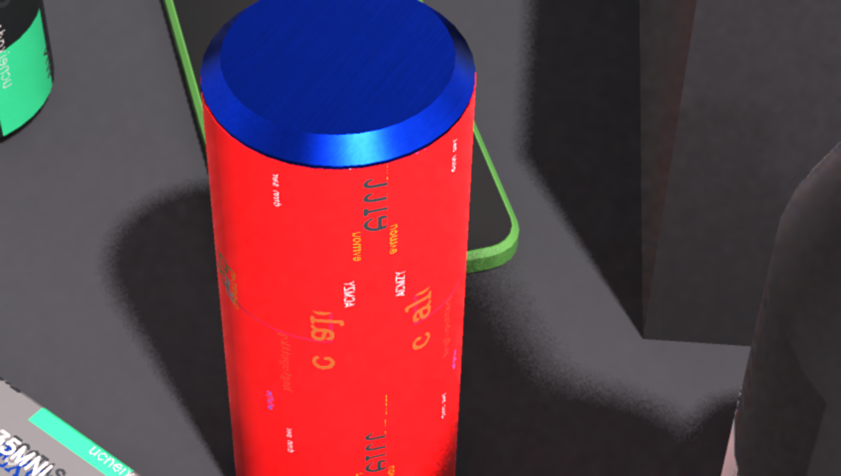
For the spot at (248, 0) versus the spot at (788, 13), closer to the camera is the spot at (788, 13).
For the spot at (11, 105) versus the spot at (794, 80), closer to the camera is the spot at (794, 80).
For the spot at (790, 109) versus the spot at (471, 75), closer to the camera is the spot at (471, 75).
By my estimate, the spot at (742, 141) is 430 mm from the camera.
The distance from the spot at (790, 109) to the spot at (742, 141) is 14 mm.
The distance of the spot at (788, 13) from the spot at (794, 80) is about 20 mm.
The estimated distance from the spot at (471, 75) to the spot at (248, 0) is 220 mm.
